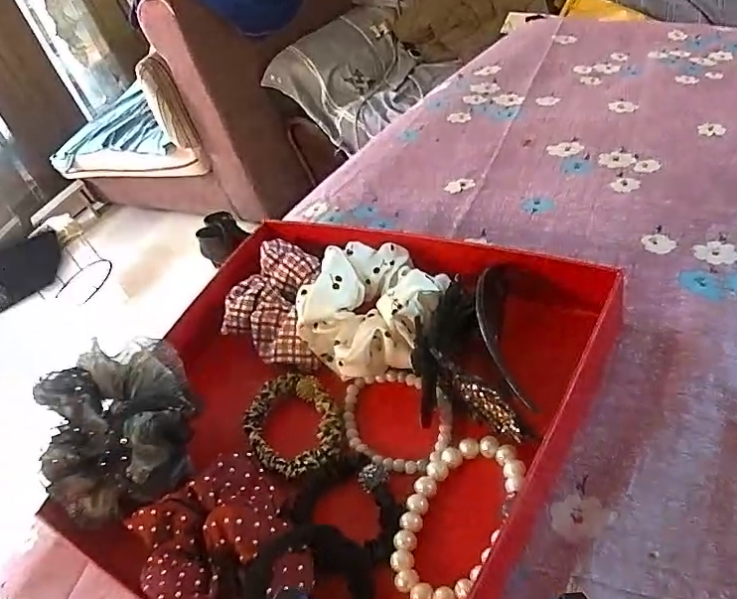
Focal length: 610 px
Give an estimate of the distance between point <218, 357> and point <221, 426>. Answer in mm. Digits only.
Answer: 57
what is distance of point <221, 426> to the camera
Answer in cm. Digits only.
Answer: 32.5
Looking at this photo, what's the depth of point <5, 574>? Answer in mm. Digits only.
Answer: 307
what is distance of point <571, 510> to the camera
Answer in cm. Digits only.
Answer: 23.1
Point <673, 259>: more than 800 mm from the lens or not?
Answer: no
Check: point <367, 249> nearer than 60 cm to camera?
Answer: yes
